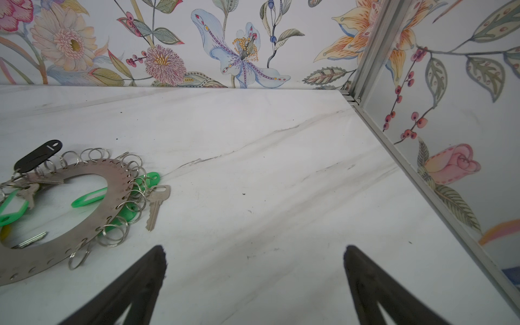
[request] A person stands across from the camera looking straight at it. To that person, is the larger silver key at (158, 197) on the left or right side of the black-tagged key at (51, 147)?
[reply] Left
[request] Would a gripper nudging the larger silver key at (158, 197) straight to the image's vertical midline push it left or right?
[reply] Right
